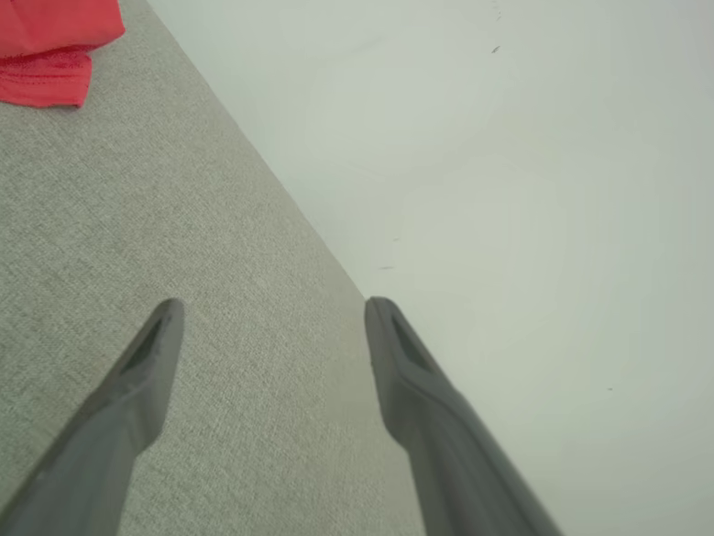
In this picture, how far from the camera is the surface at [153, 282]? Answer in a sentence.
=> It's about 201 millimeters away.
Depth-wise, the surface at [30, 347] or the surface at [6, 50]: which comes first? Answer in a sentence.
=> It looks like the surface at [30, 347] is nearer.
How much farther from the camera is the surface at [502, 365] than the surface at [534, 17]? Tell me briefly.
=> Just about 226 millimeters.
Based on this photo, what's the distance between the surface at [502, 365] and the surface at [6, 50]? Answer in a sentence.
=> I get 742 millimeters.
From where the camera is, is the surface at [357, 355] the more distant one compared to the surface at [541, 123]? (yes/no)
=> no
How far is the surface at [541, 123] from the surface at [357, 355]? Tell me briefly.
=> roughly 382 millimeters
